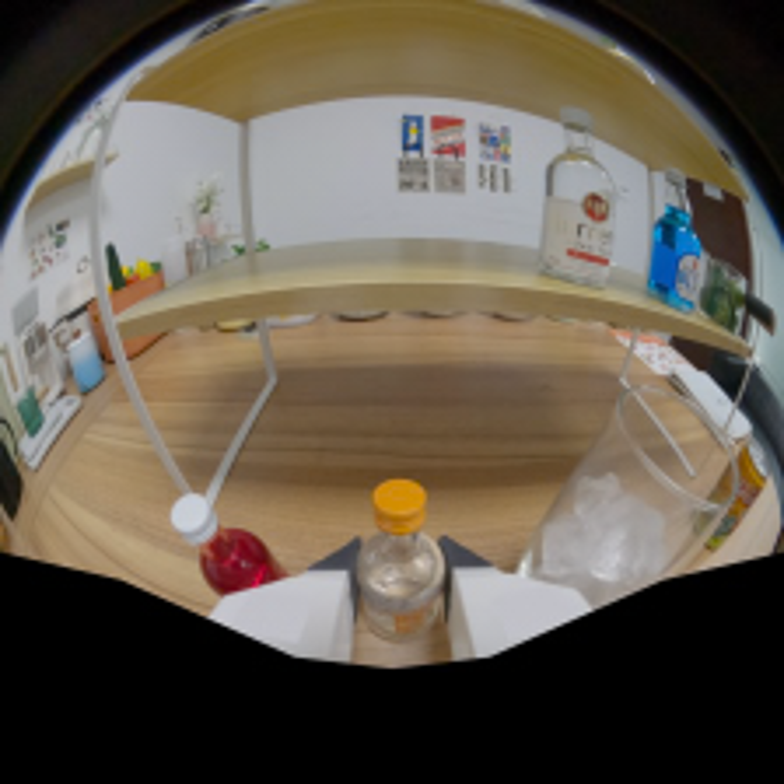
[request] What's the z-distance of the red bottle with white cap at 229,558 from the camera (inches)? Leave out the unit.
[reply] 4
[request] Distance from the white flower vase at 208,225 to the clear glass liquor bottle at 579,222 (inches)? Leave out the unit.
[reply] 56
